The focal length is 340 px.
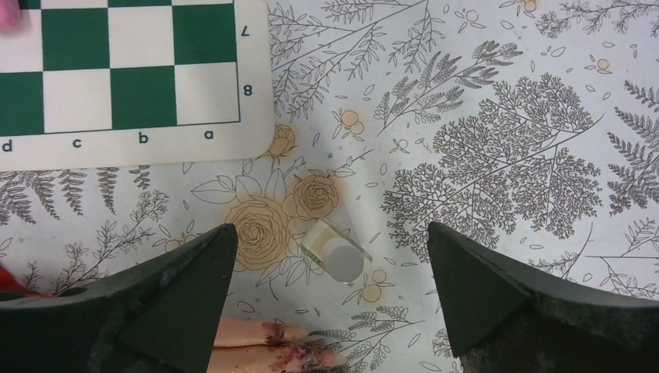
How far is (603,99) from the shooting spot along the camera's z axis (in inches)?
8.70

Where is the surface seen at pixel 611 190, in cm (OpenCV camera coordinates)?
(18.2, 0.0, 21.7)

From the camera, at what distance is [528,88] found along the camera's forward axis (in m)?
0.217

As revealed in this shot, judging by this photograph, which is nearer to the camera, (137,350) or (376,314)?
(137,350)

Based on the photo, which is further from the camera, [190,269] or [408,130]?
[408,130]

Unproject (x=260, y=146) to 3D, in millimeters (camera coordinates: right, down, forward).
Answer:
(-43, -26, 201)

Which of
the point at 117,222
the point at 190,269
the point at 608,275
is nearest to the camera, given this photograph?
the point at 190,269

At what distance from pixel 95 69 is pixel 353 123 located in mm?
156

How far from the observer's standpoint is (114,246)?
19.2 cm

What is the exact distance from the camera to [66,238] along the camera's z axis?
7.49 inches

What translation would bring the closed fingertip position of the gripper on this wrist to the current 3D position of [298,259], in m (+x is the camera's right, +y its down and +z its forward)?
(-0.019, 0.023, 0.051)

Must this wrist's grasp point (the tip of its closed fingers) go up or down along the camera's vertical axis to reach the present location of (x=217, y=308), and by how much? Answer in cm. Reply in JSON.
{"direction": "down", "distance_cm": 2.6}

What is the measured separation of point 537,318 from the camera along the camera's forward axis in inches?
2.73

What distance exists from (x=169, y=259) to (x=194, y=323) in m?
0.023

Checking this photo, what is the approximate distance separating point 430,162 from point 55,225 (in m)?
0.224

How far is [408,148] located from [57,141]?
0.680ft

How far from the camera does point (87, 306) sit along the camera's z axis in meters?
0.062

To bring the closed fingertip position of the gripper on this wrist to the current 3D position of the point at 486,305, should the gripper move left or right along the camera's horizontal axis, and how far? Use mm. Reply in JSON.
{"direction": "right", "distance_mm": 43}

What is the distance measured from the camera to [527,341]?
73mm

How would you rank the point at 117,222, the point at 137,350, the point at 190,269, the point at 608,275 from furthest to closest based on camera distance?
the point at 608,275, the point at 117,222, the point at 190,269, the point at 137,350

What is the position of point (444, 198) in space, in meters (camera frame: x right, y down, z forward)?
(0.069, 0.005, 0.209)

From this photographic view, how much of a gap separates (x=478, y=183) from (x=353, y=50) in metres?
0.114

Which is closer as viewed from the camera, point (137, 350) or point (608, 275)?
point (137, 350)

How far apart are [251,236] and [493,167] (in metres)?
0.157

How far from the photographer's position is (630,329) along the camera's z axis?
48mm

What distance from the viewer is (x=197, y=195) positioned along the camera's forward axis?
7.77 inches

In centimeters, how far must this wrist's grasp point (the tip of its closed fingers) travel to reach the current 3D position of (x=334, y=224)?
5.3
